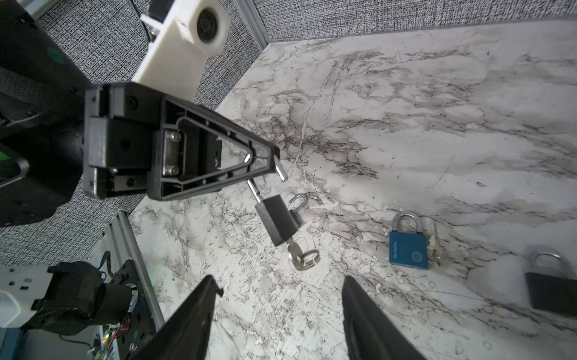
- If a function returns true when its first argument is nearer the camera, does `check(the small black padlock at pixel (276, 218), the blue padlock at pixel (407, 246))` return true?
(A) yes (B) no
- (A) yes
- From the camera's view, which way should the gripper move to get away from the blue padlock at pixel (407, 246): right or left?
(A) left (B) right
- (A) left
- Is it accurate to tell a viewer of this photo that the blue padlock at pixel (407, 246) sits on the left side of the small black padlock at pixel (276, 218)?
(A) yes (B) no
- (B) no
